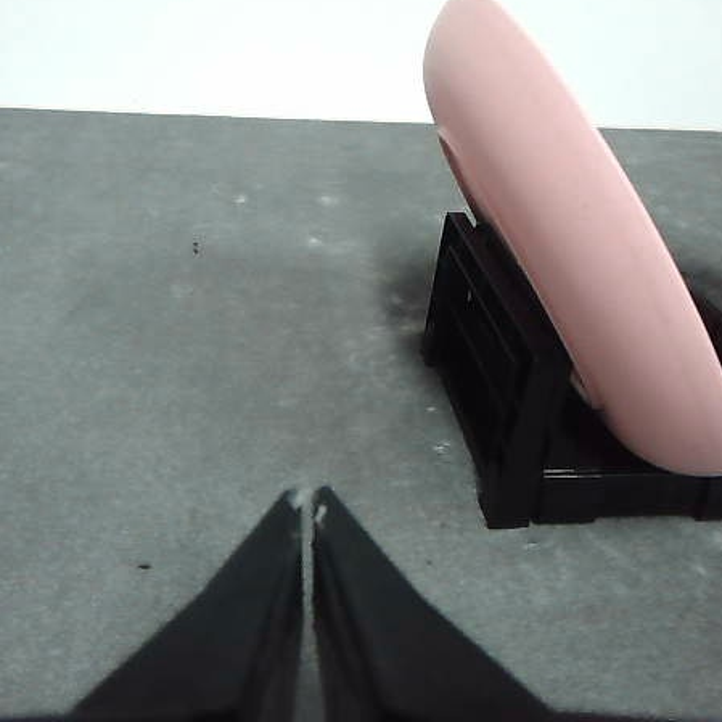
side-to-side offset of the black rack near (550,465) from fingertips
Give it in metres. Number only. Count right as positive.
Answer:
0.088
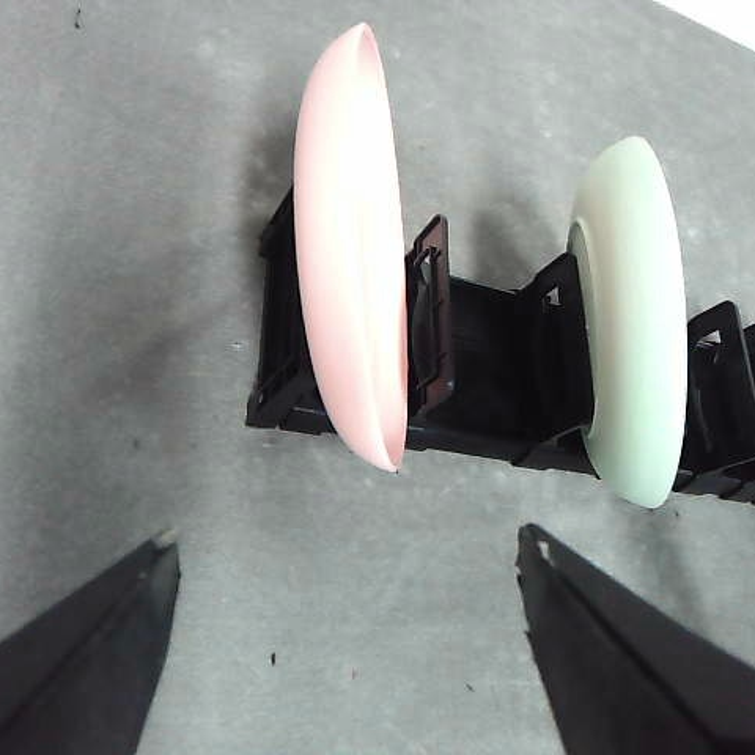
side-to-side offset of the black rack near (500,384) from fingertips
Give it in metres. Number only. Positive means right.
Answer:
0.093
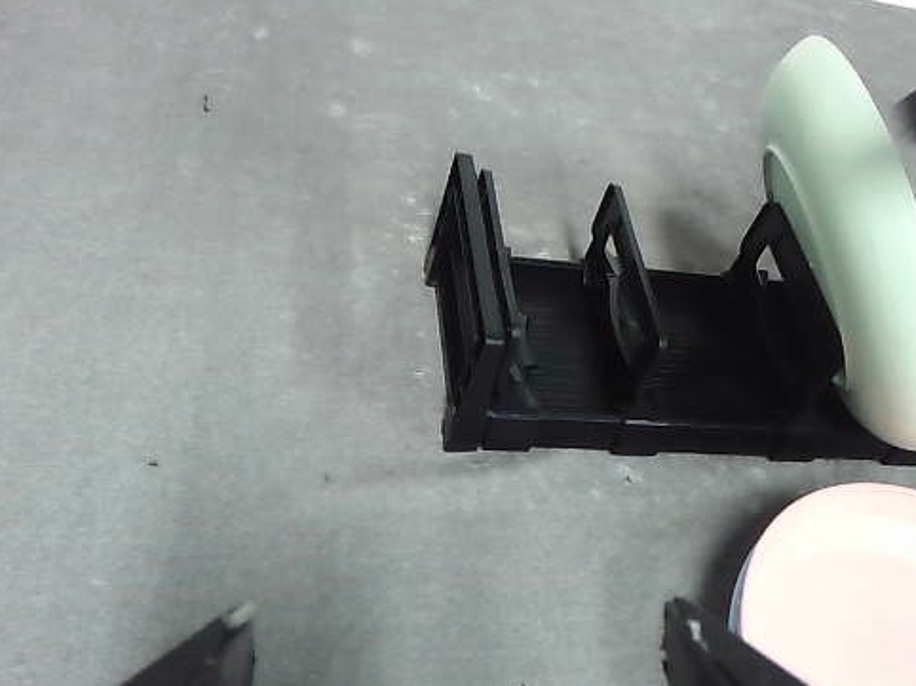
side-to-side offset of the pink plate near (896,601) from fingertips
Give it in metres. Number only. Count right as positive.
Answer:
0.198
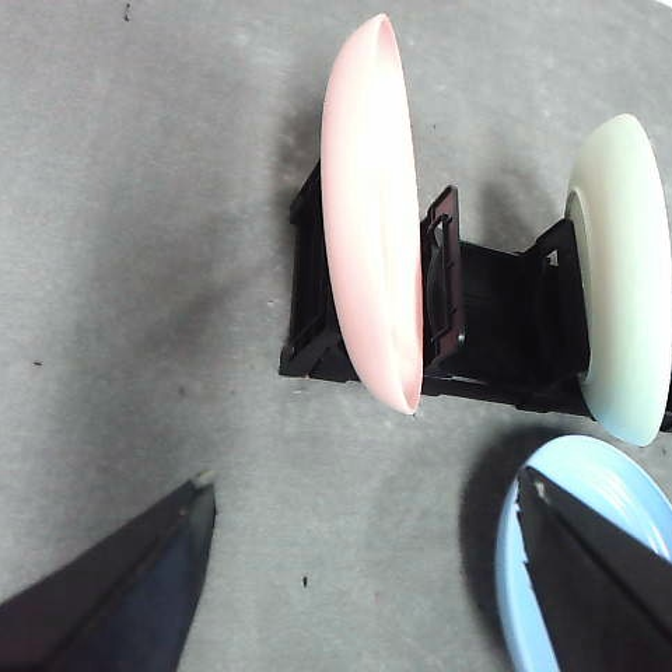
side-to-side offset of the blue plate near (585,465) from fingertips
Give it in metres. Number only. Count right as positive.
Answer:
0.142
